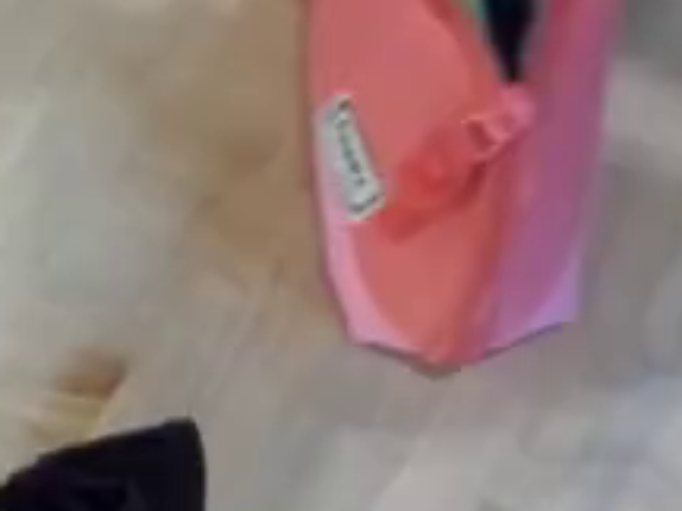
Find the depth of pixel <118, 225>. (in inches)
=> 15.3 inches.
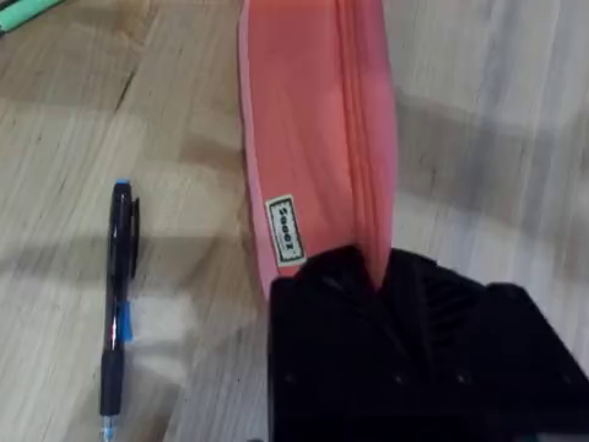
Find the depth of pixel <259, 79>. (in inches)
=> 9.2 inches.
